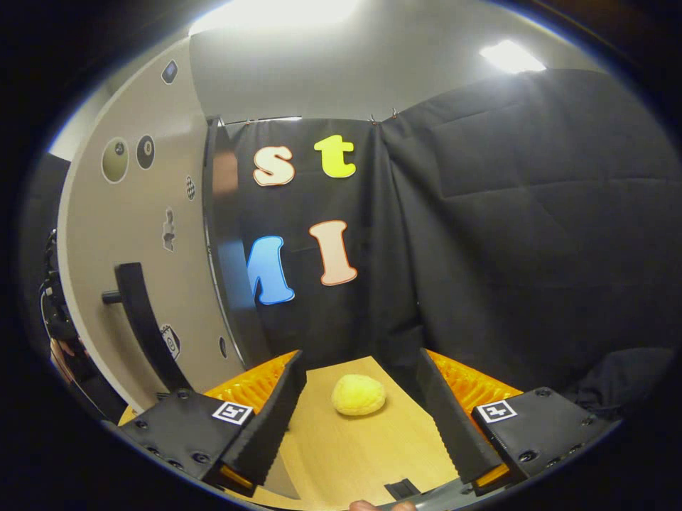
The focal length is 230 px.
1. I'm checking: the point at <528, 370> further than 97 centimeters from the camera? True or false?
false
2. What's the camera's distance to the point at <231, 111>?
The depth is 89.3 centimeters.
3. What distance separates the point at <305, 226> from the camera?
It's 92.0 centimeters away.
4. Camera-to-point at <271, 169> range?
The point at <271, 169> sits about 88.6 centimeters away.
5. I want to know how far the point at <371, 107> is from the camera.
About 106.3 centimeters.
